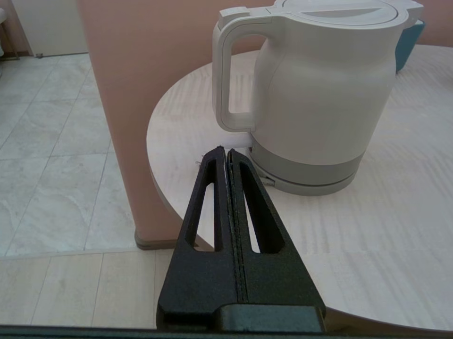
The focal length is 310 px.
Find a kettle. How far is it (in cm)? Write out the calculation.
Position in the image: (321, 94)
Edge pixels: (212, 97), (388, 97)
Size in pixels = 388 - 212 = 176 px
True size ≈ 17.3 cm
Distance from the camera = focal length · true size / size in pixels = 310 · 17.3 / 176 = 30.5 cm
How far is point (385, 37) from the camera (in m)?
0.255
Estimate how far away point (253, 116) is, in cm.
34.0
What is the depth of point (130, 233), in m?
1.295
